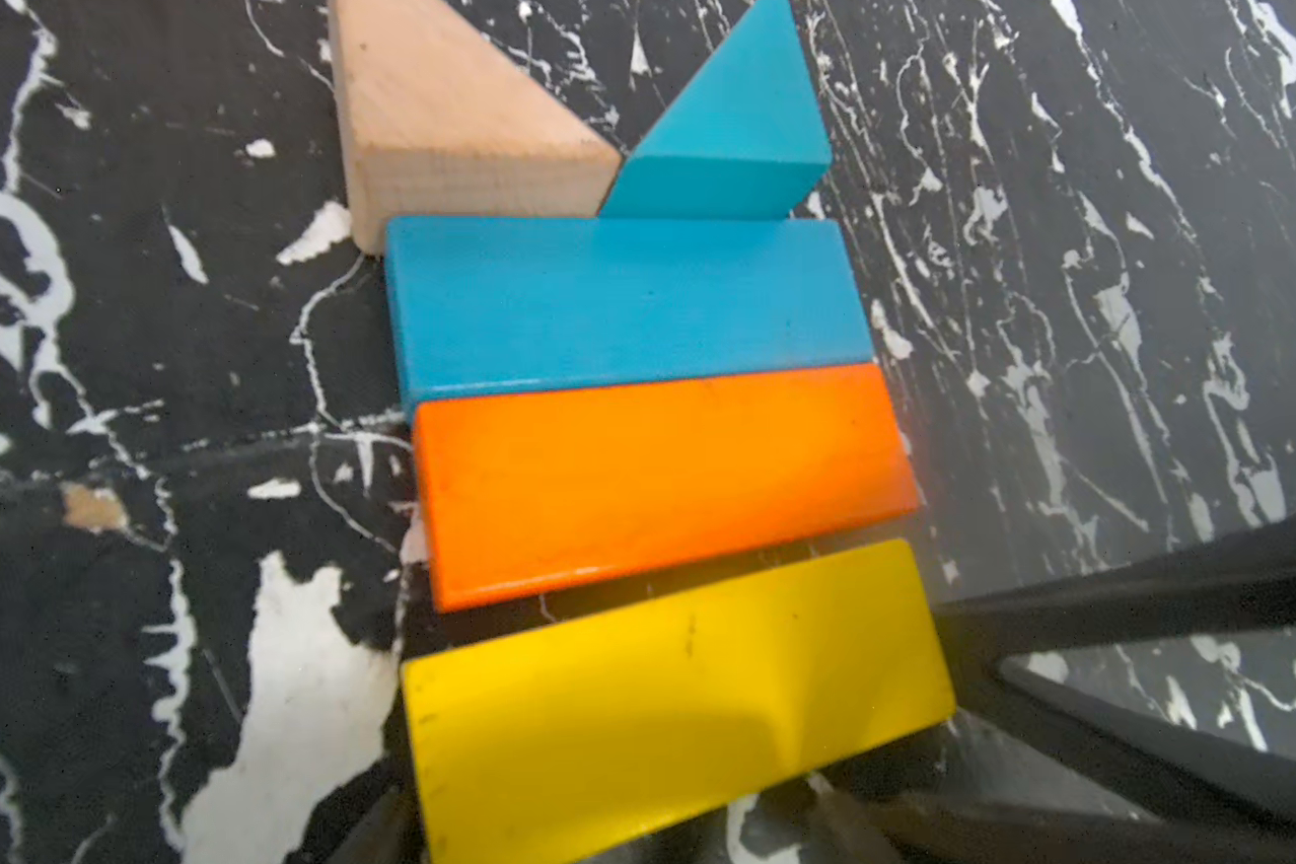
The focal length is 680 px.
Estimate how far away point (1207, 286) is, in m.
0.205
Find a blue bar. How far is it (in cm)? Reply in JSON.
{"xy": [528, 306], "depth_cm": 11.1}
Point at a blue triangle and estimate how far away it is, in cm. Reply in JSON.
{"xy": [731, 159], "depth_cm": 11.5}
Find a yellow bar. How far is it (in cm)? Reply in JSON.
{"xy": [589, 729], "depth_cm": 8.5}
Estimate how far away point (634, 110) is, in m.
0.149
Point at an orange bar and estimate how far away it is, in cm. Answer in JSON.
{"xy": [575, 484], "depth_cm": 10.7}
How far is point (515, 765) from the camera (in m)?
0.081
